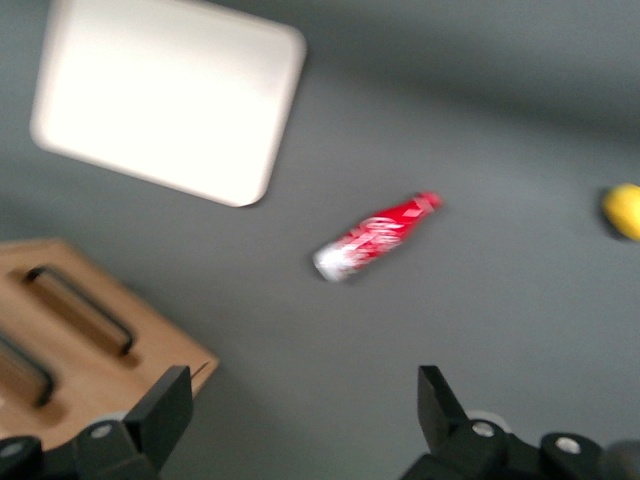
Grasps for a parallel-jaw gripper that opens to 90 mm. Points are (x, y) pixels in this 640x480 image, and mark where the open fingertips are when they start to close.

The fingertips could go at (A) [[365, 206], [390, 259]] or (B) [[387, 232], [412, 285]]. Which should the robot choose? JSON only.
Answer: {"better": "A", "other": "finger_hits_object"}

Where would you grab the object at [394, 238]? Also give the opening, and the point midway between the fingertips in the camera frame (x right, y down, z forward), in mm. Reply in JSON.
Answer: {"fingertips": [[365, 211], [391, 253]], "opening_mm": 73, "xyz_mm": [81, -12, 577]}

